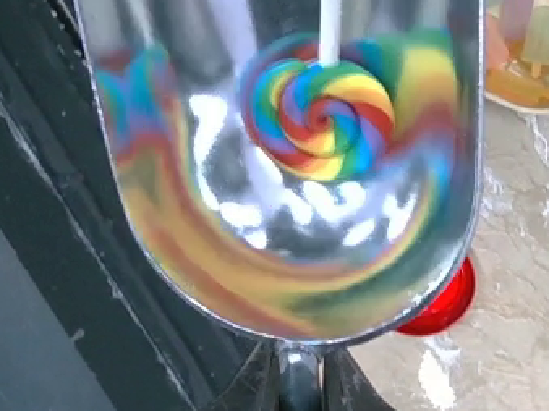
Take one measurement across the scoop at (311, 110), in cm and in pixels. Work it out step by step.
Actual span ≈ 5.7 cm
Endpoints: (101, 110), (480, 110)
Apparent span = 480 − 101 = 379 px
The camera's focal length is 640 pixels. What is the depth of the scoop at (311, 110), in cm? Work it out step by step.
Distance = focal length × actual span / apparent span = 640 × 5.7 / 379 = 9.6 cm
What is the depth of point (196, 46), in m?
0.094
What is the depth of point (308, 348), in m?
0.106
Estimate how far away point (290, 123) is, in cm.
9.8
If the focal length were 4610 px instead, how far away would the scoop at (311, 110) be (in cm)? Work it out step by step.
Distance = focal length × actual span / apparent span = 4610 × 5.7 / 379 = 69.3 cm
